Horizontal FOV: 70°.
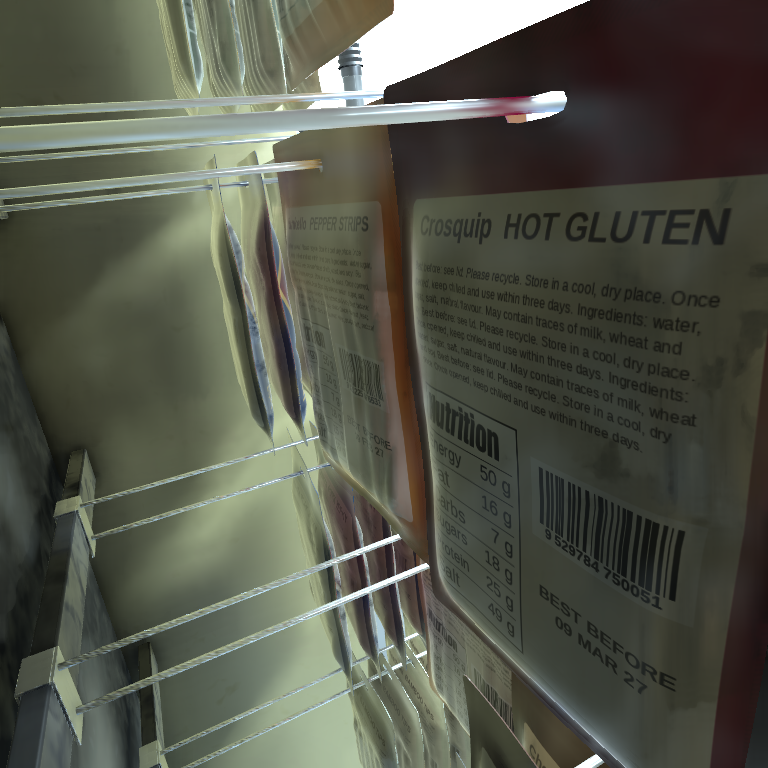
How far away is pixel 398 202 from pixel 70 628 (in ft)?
1.137

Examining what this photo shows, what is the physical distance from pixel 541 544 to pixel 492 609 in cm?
5.6

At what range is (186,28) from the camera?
379 millimetres

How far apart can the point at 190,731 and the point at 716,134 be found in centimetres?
90.2

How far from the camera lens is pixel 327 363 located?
14.20 inches

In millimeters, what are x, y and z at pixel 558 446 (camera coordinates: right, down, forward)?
(52, 19, 163)

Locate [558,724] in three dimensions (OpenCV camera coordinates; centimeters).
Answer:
(8.8, 17.2, 27.5)

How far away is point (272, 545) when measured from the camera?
733mm

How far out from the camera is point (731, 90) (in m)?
0.108

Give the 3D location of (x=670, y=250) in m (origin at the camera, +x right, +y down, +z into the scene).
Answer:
(0.063, -0.030, 0.120)

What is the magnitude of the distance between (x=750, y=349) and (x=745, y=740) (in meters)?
0.108

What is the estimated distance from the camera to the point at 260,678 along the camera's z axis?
78.2 centimetres

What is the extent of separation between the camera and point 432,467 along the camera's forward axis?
24.5cm

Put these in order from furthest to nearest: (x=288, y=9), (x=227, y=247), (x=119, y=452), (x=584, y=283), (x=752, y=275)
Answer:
1. (x=119, y=452)
2. (x=227, y=247)
3. (x=288, y=9)
4. (x=584, y=283)
5. (x=752, y=275)

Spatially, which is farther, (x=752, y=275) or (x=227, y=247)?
(x=227, y=247)

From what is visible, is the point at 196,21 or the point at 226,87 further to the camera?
the point at 196,21

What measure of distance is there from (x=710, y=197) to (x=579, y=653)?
14.5 centimetres

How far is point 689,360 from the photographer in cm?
12.1

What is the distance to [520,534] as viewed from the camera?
0.192 m

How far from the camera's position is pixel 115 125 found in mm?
110

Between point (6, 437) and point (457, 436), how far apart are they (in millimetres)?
415

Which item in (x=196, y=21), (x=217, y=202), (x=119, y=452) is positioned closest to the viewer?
(x=217, y=202)

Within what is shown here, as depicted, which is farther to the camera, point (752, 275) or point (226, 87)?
point (226, 87)
